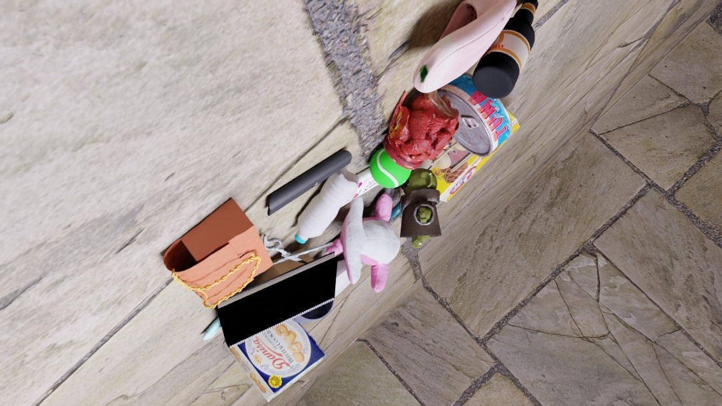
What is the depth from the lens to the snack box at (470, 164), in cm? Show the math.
Edge pixels: (509, 112), (436, 189)
Real size parallel to the image plane ≈ 22.8 cm
Size in the image = √((509 - 436)² + (189 - 112)²) = 106 px
Focal length ≈ 610 px
Distance = focal length × real size / size in the image = 610 × 22.8 / 106 = 131.2 cm
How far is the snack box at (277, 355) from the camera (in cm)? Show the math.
Edge pixels: (248, 375), (306, 332)
Real size parallel to the image plane ≈ 14.2 cm
Size in the image = √((306 - 248)² + (375 - 332)²) = 72 px
Distance = focal length × real size / size in the image = 610 × 14.2 / 72 = 120.3 cm
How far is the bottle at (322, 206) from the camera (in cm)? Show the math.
Edge pixels: (353, 173), (296, 240)
Real size parallel to the image plane ≈ 13.1 cm
Size in the image = √((353 - 296)² + (240 - 173)²) = 88 px
Distance = focal length × real size / size in the image = 610 × 13.1 / 88 = 90.8 cm
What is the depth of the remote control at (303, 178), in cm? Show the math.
Edge pixels: (266, 206), (350, 153)
Real size parallel to the image plane ≈ 13.5 cm
Size in the image = √((350 - 266)² + (206 - 153)²) = 99 px
Distance = focal length × real size / size in the image = 610 × 13.5 / 99 = 83.2 cm
